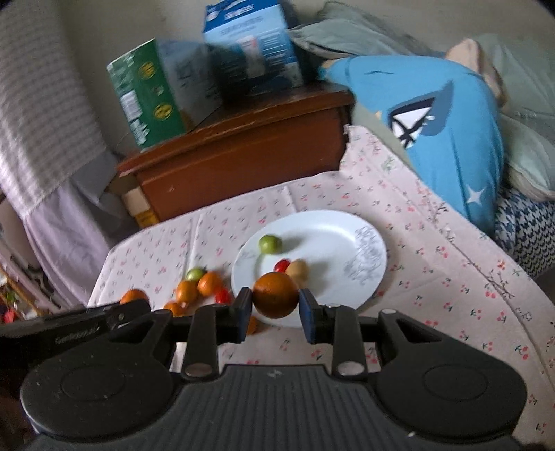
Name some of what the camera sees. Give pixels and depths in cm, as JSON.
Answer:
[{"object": "plate", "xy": [329, 236], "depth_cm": 37.1}]

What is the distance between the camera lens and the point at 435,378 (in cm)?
4.6

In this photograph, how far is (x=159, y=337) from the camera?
6.8cm

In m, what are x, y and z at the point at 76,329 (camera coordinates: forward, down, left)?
(0.116, 0.059, 0.121)

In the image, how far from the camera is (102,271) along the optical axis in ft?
1.549

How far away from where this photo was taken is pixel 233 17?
1.583 ft

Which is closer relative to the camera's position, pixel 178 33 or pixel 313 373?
pixel 313 373

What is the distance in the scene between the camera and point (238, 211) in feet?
1.613

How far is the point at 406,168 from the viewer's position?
11.54 inches

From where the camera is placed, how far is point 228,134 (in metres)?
0.439

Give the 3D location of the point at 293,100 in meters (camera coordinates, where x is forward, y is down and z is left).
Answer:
(0.417, -0.236, -0.035)

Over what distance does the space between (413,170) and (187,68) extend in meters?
0.476

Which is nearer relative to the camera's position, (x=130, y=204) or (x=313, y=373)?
(x=313, y=373)

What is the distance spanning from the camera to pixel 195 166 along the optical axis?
1.582 ft

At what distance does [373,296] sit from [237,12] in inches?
27.39

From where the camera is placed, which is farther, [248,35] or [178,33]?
[178,33]

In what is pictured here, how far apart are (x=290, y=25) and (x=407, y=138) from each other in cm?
46.0

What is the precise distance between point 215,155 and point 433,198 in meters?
0.383
